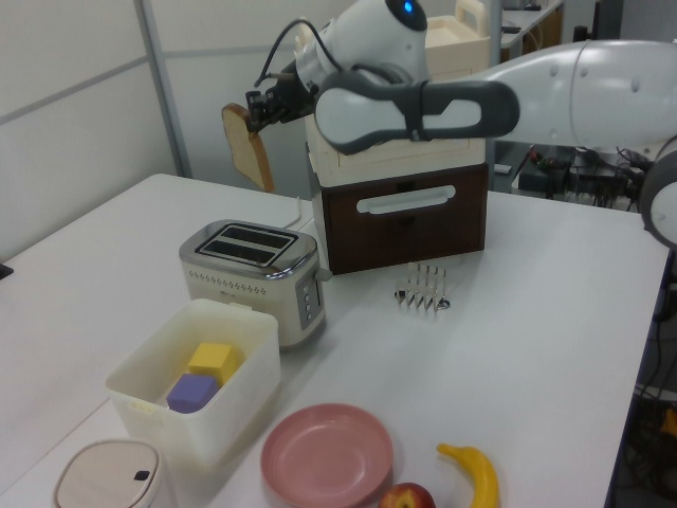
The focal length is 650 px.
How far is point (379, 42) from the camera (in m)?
0.80
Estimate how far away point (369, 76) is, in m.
0.77
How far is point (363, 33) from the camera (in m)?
0.80
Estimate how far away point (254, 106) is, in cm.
95.3
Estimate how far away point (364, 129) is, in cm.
75.8
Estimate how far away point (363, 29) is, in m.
0.80
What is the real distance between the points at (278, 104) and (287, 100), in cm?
3.3
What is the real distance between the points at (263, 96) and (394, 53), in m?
0.23
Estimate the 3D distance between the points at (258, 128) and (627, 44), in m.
0.59
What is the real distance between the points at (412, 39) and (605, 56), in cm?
24.6
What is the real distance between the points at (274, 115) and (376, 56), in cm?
23.0
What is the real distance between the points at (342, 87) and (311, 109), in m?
0.20
